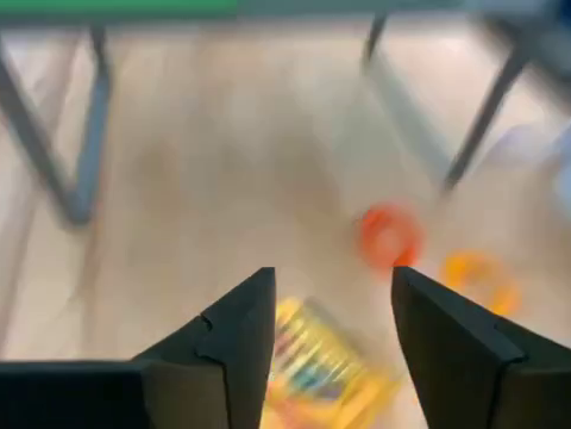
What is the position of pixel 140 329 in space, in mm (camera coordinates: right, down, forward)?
(-89, 71, 237)

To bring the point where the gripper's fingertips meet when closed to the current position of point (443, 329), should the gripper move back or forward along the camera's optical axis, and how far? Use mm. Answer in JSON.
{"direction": "back", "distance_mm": 34}

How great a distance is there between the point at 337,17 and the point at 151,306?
205 millimetres

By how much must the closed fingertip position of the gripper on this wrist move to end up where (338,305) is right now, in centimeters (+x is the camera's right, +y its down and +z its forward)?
(2.2, 4.1, 14.4)

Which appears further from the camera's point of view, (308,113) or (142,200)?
(308,113)

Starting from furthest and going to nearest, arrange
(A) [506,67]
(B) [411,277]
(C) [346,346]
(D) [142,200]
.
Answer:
(D) [142,200]
(A) [506,67]
(C) [346,346]
(B) [411,277]

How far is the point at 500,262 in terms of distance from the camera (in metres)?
0.279

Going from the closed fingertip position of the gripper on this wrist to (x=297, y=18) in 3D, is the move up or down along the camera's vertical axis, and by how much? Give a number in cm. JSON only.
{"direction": "up", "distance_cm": 12.2}

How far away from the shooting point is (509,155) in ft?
1.173

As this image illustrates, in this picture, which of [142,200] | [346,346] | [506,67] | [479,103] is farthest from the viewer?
[479,103]

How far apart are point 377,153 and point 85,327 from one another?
0.269m

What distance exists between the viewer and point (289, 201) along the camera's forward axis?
1.011 feet

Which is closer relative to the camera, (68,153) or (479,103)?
(68,153)

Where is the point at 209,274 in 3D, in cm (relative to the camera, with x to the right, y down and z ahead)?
(-5.1, 4.1, 26.3)

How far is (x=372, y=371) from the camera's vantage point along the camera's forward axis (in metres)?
0.204

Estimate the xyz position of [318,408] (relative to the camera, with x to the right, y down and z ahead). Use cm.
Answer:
(1.6, 9.6, 18.8)

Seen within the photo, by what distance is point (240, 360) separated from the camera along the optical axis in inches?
2.59

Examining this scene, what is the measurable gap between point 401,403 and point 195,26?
0.232m

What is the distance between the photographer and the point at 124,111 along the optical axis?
14.70 inches

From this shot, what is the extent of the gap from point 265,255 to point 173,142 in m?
0.148

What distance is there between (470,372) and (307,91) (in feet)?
1.244

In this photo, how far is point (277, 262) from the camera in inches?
10.68

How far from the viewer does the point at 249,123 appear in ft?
1.211

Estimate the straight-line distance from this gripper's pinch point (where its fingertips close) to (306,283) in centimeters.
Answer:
15.5

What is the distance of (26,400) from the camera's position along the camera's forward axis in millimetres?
35

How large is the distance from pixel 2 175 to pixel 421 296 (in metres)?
0.349
